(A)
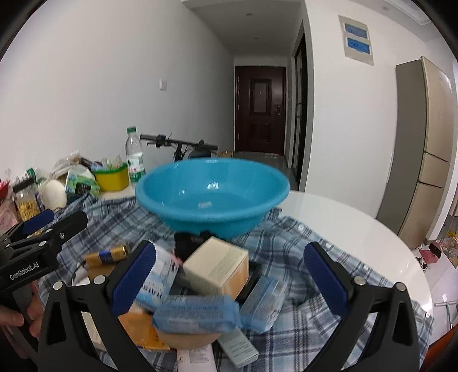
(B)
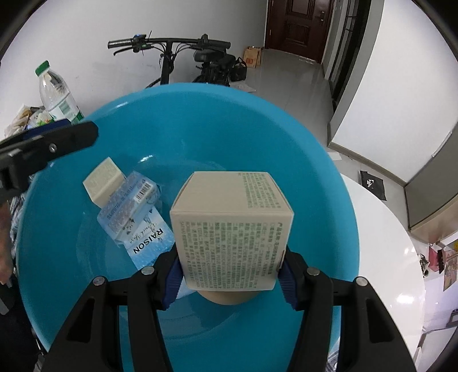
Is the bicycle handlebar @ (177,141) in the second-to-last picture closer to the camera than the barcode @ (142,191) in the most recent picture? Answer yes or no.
no
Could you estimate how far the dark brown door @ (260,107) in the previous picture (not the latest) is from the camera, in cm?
375.0cm
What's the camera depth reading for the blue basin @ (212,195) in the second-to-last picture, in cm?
51.5cm
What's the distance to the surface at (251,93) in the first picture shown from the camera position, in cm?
365.8cm
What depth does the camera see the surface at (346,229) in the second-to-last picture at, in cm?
36.3cm
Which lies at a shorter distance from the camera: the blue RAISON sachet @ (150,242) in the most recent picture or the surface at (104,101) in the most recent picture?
the blue RAISON sachet @ (150,242) in the most recent picture
